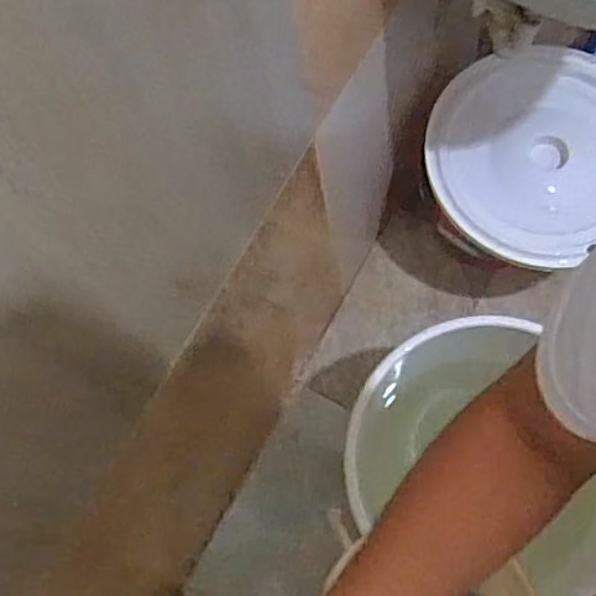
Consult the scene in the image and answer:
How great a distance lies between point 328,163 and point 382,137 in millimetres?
108

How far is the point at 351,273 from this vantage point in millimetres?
1401

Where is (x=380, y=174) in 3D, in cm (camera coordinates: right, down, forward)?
(15.4, -22.9, 137.6)

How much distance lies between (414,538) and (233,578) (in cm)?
97.2

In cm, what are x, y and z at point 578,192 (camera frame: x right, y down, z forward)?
(44.9, -16.9, 115.3)

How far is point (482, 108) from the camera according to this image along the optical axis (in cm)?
124.2

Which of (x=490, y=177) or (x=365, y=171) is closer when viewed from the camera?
(x=490, y=177)

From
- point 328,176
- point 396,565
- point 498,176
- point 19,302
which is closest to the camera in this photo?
point 396,565

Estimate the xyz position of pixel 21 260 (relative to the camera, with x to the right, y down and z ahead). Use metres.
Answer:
(-0.169, -0.024, 0.478)

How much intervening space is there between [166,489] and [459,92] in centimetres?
80.5

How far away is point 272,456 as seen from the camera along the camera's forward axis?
4.344 feet

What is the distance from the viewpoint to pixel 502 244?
112.3 cm

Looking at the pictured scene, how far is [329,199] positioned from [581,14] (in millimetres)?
735

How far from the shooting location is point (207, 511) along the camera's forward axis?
128.4 centimetres

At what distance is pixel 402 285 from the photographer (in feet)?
4.610

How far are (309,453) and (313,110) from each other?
0.709m

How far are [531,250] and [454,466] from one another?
0.759m

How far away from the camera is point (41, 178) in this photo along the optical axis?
455mm

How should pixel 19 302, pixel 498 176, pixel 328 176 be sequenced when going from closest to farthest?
pixel 19 302, pixel 498 176, pixel 328 176

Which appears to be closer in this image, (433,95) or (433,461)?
(433,461)

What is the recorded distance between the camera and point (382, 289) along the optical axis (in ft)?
4.595

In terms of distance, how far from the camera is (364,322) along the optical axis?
4.553ft

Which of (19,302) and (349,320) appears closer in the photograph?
(19,302)
